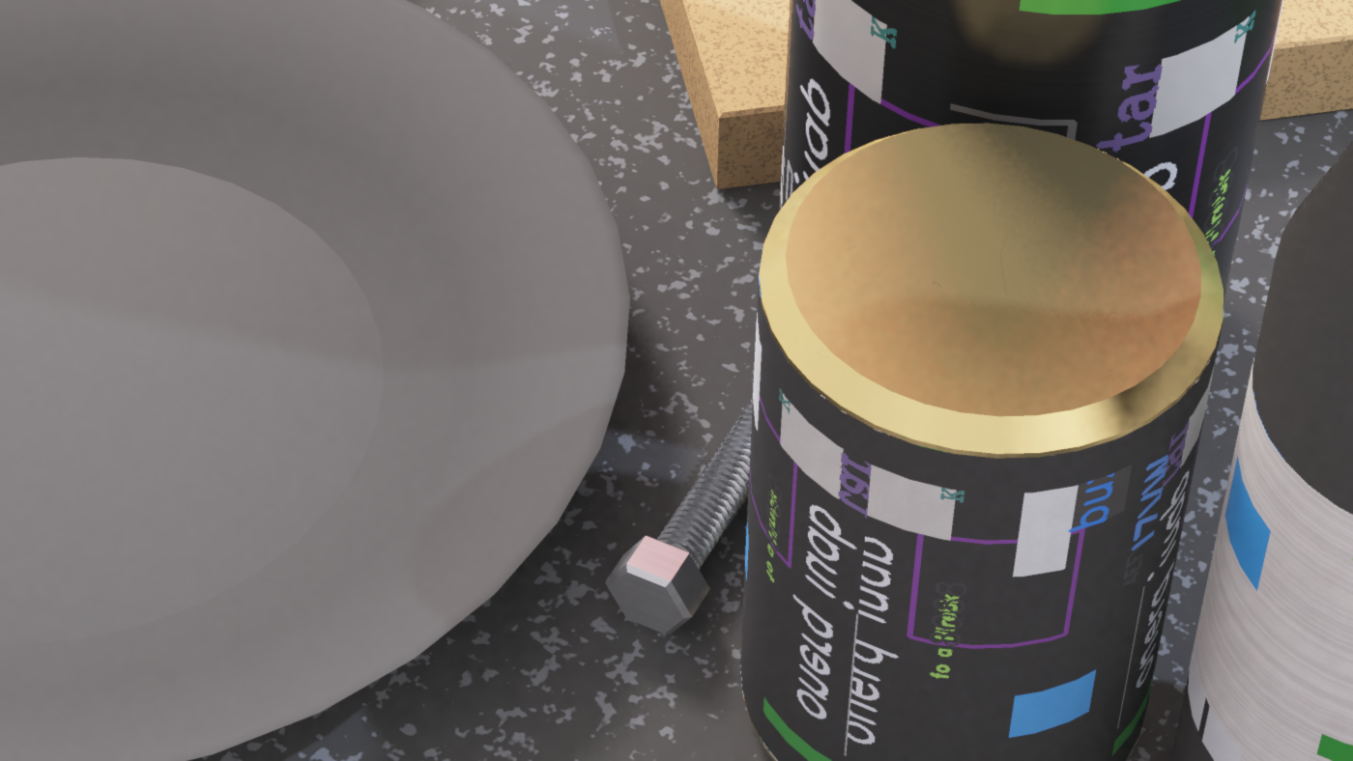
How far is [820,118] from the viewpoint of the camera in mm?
589

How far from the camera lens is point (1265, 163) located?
69.9cm

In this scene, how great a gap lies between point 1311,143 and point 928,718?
211 mm

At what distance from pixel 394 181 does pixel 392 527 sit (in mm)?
93

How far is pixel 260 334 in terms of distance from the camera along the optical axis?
0.654 metres

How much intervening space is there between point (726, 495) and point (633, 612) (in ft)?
0.096

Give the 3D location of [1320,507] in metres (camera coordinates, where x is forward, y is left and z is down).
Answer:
(0.483, -0.095, 0.019)

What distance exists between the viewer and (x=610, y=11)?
73.0 cm

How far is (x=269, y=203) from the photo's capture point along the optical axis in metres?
0.680

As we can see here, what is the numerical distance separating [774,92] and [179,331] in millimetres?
132

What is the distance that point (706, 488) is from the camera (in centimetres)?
61.8

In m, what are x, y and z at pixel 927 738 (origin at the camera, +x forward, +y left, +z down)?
(0.552, -0.042, 0.060)

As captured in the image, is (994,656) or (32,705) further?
(32,705)

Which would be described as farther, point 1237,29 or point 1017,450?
point 1237,29

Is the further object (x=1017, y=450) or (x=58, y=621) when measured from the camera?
(x=58, y=621)

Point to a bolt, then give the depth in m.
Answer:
(676, 559), 0.601 m

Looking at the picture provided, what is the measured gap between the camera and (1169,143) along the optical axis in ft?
1.868

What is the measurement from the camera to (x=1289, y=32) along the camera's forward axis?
0.695 metres
